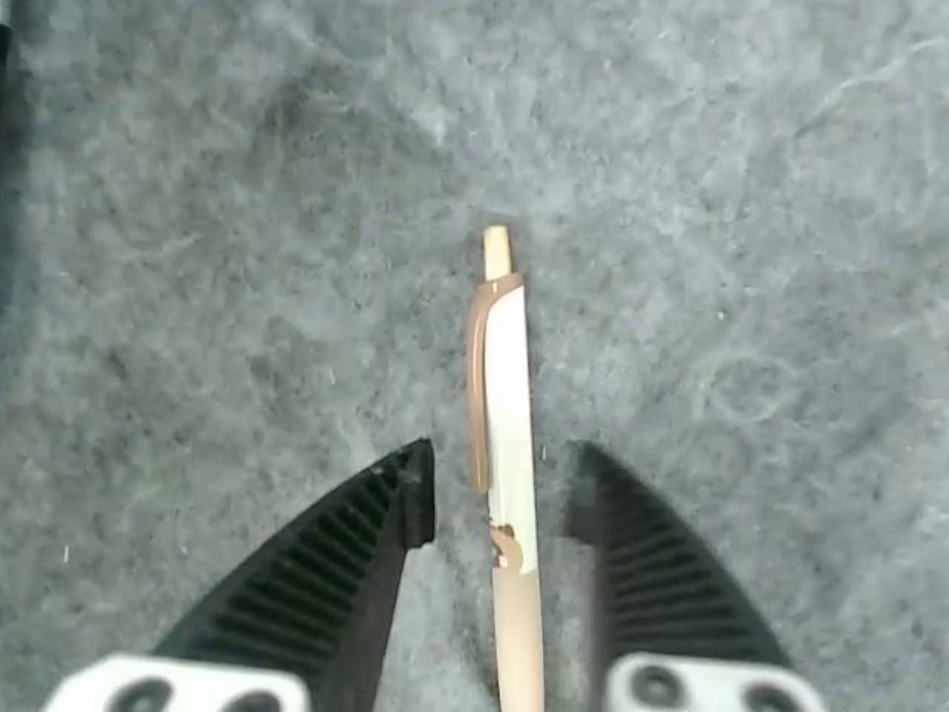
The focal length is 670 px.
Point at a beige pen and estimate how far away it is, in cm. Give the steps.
Position in the image: (503, 358)
Edges: (472, 471), (532, 467)
Size in pixels = sqrt((532 - 472)^2 + (471 - 467)^2) = 60 px
Actual size: about 1.4 cm
Depth = focal length * actual size / size in pixels = 670 * 1.4 / 60 = 15.6 cm
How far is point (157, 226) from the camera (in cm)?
14.5
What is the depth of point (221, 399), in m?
0.15
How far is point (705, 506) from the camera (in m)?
0.17
